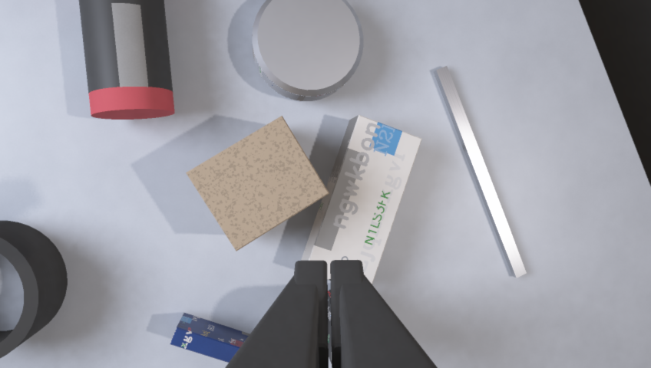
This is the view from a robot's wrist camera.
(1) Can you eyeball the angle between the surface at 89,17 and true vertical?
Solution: 53 deg
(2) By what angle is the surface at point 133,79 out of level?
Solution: 17 deg
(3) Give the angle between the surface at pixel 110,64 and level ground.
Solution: 11 deg
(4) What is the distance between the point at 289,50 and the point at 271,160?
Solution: 9.4cm
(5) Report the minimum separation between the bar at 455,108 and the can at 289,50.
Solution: 6.9cm
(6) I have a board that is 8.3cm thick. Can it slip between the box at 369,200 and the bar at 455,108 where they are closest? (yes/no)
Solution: No
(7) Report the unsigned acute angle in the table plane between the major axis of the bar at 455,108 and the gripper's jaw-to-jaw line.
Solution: 68 deg
